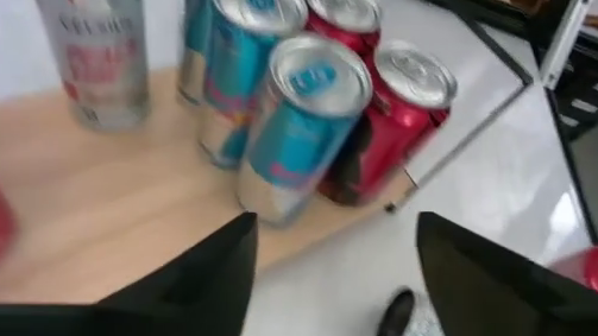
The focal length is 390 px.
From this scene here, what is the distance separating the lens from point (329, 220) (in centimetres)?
30.1

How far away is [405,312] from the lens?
0.925 ft

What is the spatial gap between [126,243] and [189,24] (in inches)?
5.87

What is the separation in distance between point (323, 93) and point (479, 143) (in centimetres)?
35.9

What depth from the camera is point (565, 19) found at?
0.586m

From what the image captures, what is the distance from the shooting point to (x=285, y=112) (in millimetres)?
184

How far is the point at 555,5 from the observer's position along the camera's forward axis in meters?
0.614

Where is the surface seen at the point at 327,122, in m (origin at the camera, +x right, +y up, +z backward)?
(0.014, 0.022, -0.183)

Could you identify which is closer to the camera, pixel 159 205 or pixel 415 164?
pixel 159 205

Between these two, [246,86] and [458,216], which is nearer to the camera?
[246,86]

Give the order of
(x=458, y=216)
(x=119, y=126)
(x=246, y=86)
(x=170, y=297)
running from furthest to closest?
(x=458, y=216) > (x=119, y=126) > (x=246, y=86) > (x=170, y=297)

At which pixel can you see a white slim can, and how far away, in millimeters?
(94, 25), 207 millimeters

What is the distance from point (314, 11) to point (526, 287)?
21.1 cm

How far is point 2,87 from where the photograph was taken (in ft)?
1.085

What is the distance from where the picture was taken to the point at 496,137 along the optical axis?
48.8 centimetres

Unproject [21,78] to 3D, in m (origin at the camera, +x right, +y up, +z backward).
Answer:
(-0.248, 0.080, -0.340)

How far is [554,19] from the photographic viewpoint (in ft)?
2.034

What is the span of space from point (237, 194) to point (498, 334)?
226 mm
